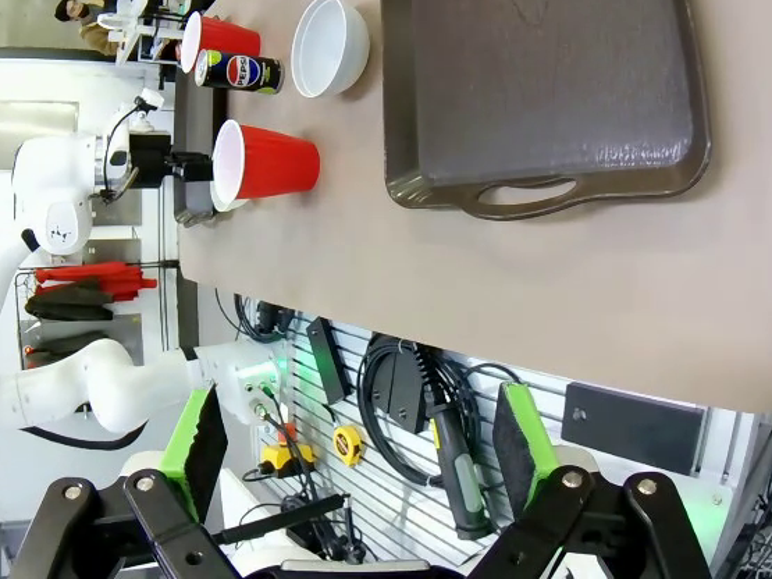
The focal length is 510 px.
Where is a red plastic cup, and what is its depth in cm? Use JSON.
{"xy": [256, 162], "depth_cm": 54.4}
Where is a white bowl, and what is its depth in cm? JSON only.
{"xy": [322, 22], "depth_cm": 53.2}
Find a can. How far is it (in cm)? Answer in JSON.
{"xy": [220, 70], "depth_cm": 62.5}
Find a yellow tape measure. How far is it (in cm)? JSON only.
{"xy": [347, 439], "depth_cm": 80.7}
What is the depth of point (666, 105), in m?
0.253
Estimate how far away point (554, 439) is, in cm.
48.9
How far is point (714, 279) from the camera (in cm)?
23.8
